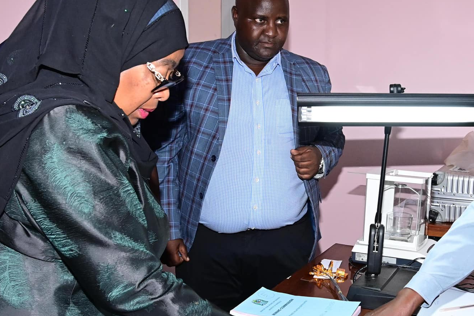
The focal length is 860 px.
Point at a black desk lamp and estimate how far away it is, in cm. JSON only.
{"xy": [387, 119], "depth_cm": 197.4}
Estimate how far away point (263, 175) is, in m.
2.55
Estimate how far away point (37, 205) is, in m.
1.43
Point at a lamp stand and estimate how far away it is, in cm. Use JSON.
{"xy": [393, 276], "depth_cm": 203.7}
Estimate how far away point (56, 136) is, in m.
1.41
